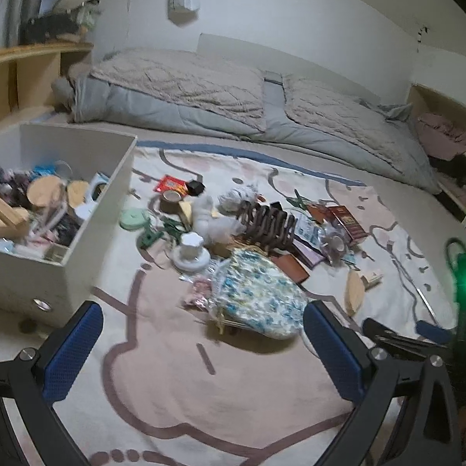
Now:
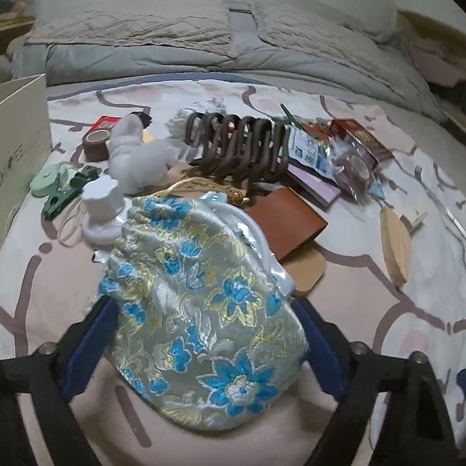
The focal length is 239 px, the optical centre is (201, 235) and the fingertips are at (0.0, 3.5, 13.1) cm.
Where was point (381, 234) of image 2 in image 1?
[345, 286]
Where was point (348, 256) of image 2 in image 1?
[319, 295]
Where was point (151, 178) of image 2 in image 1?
[220, 239]
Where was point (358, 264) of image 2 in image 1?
[325, 299]
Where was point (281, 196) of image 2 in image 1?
[286, 258]
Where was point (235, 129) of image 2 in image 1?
[266, 215]
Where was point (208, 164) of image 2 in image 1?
[249, 235]
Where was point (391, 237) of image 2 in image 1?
[350, 288]
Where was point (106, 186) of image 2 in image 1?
[196, 239]
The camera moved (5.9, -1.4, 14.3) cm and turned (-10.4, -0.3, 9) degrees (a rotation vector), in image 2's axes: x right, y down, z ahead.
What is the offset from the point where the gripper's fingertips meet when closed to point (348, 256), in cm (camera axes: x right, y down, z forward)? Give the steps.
In image 1: (319, 295)
Lens distortion: too large to triangulate
Depth ≈ 16.7 cm
Right of the camera ≈ 11.9 cm
Down from the camera ≈ 1.7 cm
Offset = (right, down, depth) − fingertips = (11.9, 1.7, 16.7) − (0.0, 3.5, 13.1) = (11.9, -1.8, 3.6) cm
Between the fingers? no
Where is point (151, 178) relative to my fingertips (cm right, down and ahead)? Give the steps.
In image 1: (220, 239)
Lens distortion: small
Corrected for the turn = (220, 239) rotated by (10.4, 0.3, -9) degrees = (219, 192)
Parallax in x = 219 − 151 = 68 px
Pixels from centre = 219 − 201 = 18 px
Depth = (focal length × move right − pixels from centre × move ahead) ÷ parallax = (239 × 5.9 − 18 × 14.3) ÷ 68 = (1410.1 − 257.4) ÷ 68 = 1152.7 ÷ 68 = 17.0 cm
Right of the camera ≈ -3.6 cm
Down from the camera ≈ -4.2 cm
Offset = (right, down, depth) − fingertips = (-3.6, -4.2, 17.0) − (0.0, 3.5, 13.1) = (-3.6, -7.7, 3.9) cm
Between the fingers? no
